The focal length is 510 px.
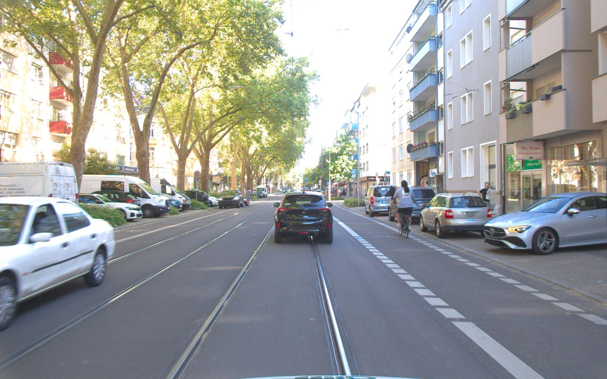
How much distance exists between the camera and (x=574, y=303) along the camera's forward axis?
753 cm

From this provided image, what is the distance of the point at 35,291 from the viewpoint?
6223 mm

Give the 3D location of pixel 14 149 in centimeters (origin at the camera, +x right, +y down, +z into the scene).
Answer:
(-2187, -262, 3790)

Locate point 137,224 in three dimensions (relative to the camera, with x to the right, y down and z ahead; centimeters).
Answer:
(-841, 177, 2518)

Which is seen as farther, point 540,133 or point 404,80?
point 404,80

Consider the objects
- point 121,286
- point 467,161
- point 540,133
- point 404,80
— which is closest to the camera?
point 121,286

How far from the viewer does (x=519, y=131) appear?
72.9 feet

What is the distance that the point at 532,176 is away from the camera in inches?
951

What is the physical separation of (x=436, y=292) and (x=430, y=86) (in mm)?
35291

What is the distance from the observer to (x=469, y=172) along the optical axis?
107 ft

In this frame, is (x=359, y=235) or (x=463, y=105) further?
(x=463, y=105)

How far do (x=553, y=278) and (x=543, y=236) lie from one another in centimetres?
322

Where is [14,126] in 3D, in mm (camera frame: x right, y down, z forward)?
(-21733, -4236, 37692)

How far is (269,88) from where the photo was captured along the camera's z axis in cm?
4627

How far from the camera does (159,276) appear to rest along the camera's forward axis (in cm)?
907

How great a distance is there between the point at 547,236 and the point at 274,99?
35682 millimetres

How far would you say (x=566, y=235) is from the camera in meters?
12.7

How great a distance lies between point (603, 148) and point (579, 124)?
4.07 feet

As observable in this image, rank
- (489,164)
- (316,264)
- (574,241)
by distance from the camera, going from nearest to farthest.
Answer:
1. (316,264)
2. (574,241)
3. (489,164)

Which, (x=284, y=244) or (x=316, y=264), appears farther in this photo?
(x=284, y=244)

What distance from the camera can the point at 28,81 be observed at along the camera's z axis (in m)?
39.7

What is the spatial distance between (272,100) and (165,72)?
1382 cm

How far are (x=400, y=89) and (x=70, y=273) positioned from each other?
5095 centimetres
